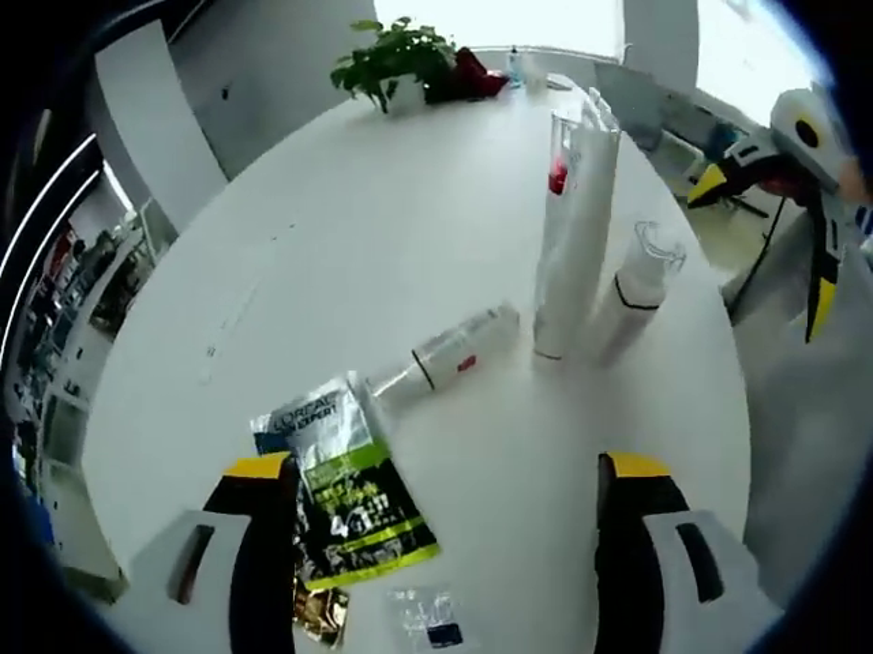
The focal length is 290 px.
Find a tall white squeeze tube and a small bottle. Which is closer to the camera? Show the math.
Tall white squeeze tube: pixel (562, 299), depth ≈ 13.9 cm
Small bottle: pixel (459, 350), depth ≈ 20.4 cm
Depths: 13.9 < 20.4
Closer: tall white squeeze tube
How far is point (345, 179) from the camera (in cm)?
45.5
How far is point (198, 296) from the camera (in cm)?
35.5
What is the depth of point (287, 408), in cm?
22.5
